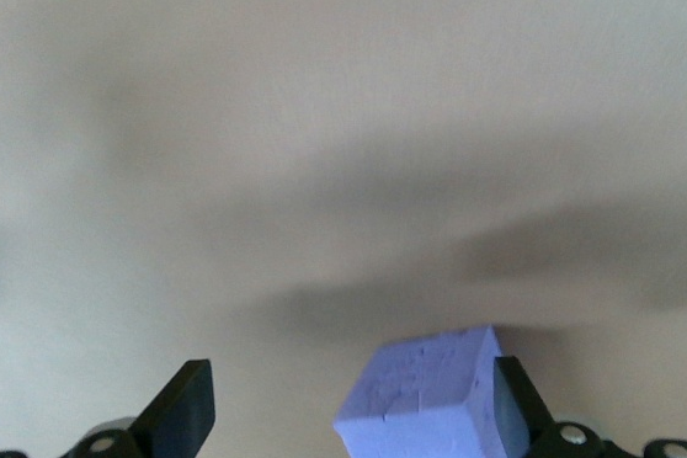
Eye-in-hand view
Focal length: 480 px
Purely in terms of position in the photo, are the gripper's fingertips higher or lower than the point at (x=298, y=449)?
higher
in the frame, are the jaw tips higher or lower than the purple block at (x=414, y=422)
higher
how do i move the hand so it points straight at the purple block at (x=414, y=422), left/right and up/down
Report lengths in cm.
2.1 centimeters right; 2.7 centimeters down
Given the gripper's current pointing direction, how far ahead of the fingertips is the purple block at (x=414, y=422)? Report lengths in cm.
around 0.8 centimeters
